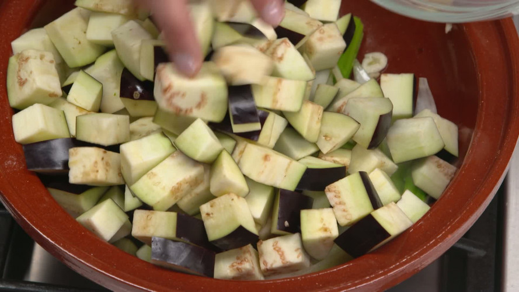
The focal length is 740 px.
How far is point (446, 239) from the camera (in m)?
0.361
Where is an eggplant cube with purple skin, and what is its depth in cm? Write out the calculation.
Pixel: (192, 92)
Endpoints: (154, 83), (227, 100)
Size in the image = sqrt((227 - 154)^2 + (100 - 83)^2) = 75 px
Physical size ≈ 3.7 cm
Depth = focal length * physical size / size in the image = 740 * 3.7 / 75 = 36.5 cm
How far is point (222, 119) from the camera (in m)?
0.383
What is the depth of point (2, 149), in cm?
37.9
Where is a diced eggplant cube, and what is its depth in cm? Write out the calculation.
Pixel: (373, 230)
Endpoints: (341, 247), (404, 214)
Size in the image = sqrt((404 - 341)^2 + (247 - 214)^2) = 71 px
Physical size ≈ 3.5 cm
Depth = focal length * physical size / size in the image = 740 * 3.5 / 71 = 36.5 cm
